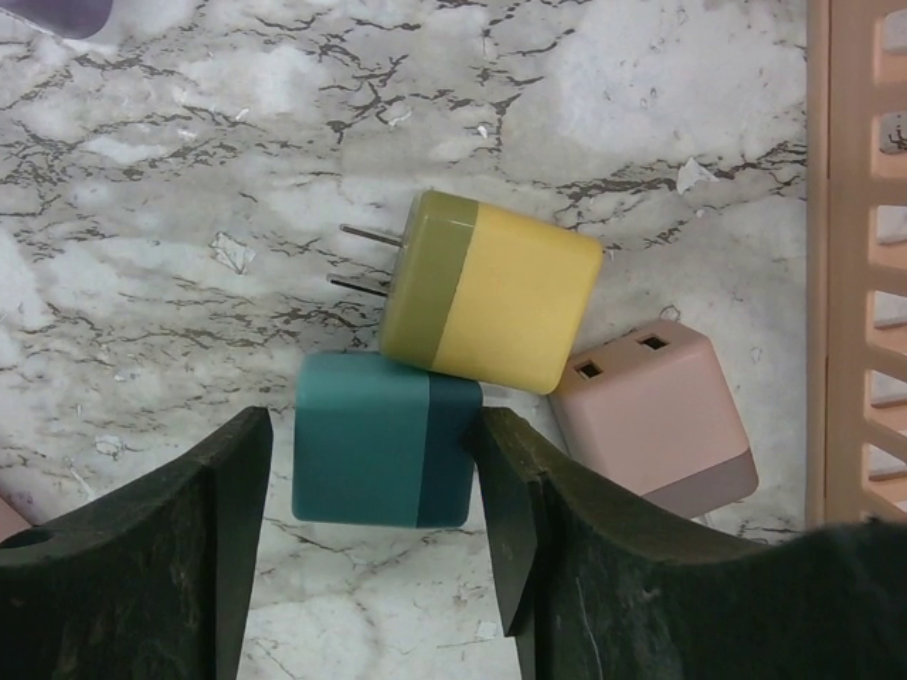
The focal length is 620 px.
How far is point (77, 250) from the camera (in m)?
0.163
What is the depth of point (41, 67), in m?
0.151
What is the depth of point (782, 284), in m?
0.169
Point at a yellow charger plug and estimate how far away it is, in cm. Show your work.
Location: (493, 275)
Opposite edges: (434, 370), (484, 203)
Size in the image = √((484 − 434)² + (370 − 203)²) = 174 px
Physical size ≈ 4.0 cm
Distance from the camera = focal length × physical size / size in the image = 620 × 4.0 / 174 = 14.3 cm
